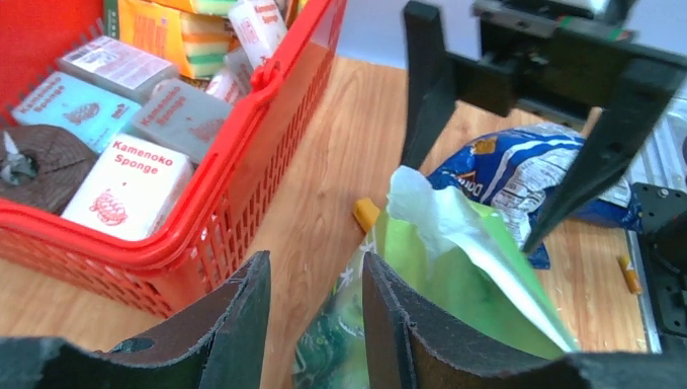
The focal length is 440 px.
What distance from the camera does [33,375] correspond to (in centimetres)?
3.0

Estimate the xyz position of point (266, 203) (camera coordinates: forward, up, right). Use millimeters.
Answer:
(471, -9, -84)

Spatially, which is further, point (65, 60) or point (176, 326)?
point (65, 60)

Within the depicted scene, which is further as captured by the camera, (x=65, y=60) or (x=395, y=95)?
(x=395, y=95)

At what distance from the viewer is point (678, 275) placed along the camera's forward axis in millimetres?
499

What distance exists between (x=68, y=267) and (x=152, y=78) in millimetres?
216

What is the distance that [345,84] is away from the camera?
0.649 metres

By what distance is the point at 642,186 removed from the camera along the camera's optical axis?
0.574 meters

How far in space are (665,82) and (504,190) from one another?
0.257 metres

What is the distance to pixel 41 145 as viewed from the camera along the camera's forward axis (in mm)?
374

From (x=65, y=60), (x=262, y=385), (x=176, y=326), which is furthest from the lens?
(x=65, y=60)

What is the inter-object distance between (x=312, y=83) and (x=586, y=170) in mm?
321

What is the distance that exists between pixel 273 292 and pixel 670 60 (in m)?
0.369

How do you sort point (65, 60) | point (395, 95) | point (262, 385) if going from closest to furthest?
point (262, 385) → point (65, 60) → point (395, 95)

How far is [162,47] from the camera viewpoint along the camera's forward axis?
1.596 feet

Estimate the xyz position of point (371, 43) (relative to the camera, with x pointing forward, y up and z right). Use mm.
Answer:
(723, 245, 45)

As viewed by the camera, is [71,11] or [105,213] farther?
[71,11]

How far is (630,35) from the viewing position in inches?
8.38

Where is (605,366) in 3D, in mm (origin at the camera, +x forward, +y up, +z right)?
(33, -13, 20)

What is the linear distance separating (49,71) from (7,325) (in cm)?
26.6

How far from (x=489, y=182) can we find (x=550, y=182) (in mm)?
70

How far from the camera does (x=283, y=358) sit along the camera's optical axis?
1.367ft

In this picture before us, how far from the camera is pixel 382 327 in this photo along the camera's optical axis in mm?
99
